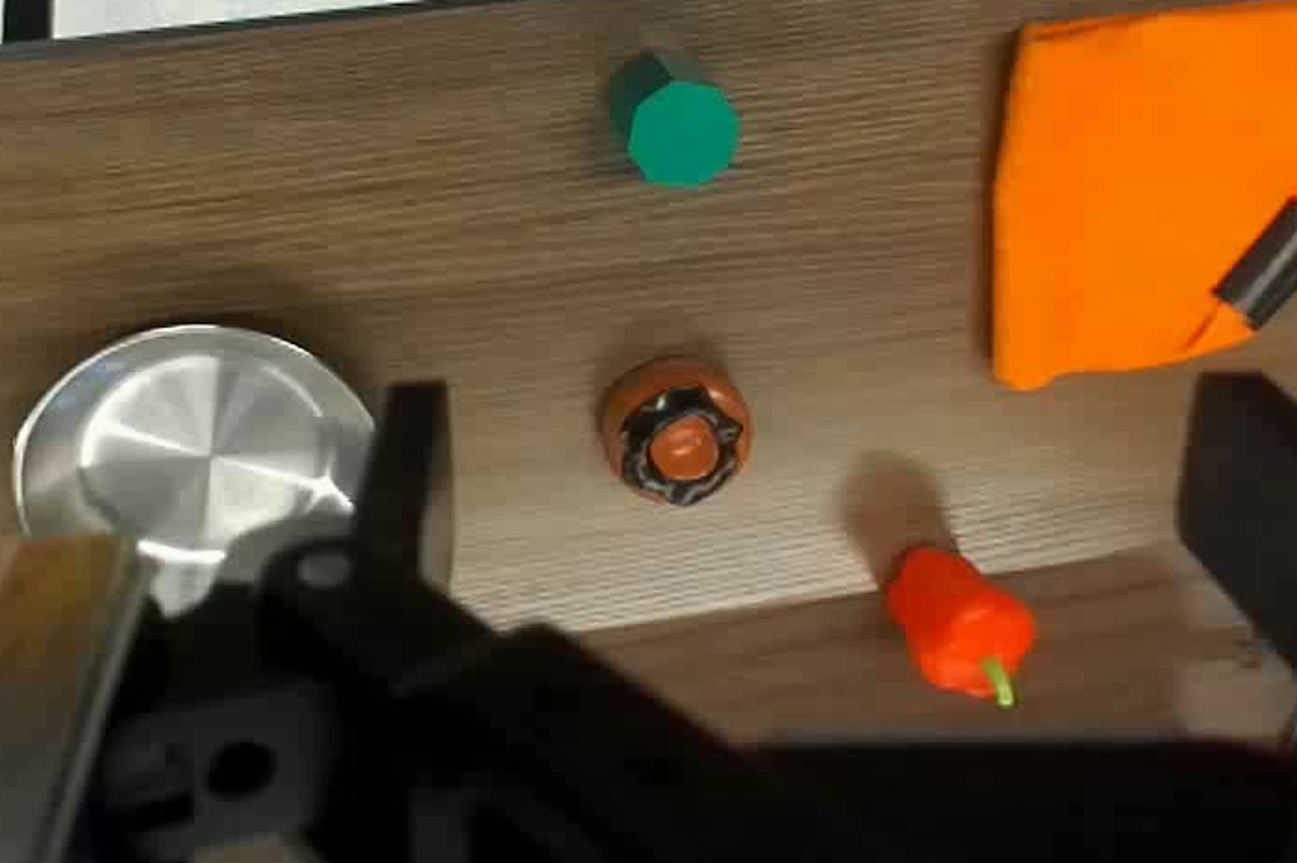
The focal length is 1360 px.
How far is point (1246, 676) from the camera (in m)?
0.690
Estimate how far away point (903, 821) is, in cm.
8.4
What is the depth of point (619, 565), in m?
0.592
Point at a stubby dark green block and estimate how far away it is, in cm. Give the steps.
Pixel: (675, 119)
Edges: (636, 57), (709, 180)
Size in the image = √((709 − 636)² + (180 − 57)²) = 143 px
Real size ≈ 5.2 cm
Depth = focal length × real size / size in the image = 1360 × 5.2 / 143 = 49.5 cm
